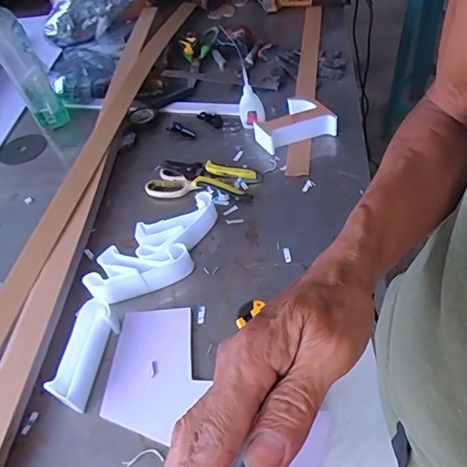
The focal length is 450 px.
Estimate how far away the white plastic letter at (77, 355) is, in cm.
54.3
